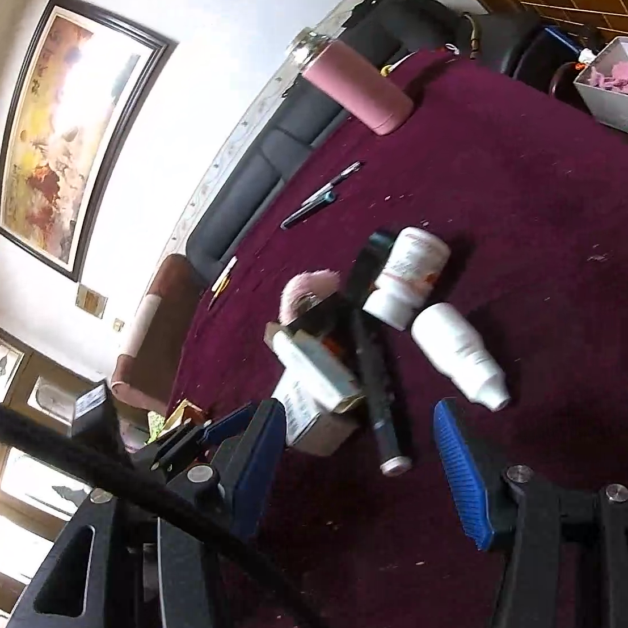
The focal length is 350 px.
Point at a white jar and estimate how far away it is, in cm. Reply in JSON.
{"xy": [449, 340], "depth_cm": 16.5}
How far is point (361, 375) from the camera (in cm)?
22.3
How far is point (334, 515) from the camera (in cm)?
19.6
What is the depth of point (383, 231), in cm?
22.8
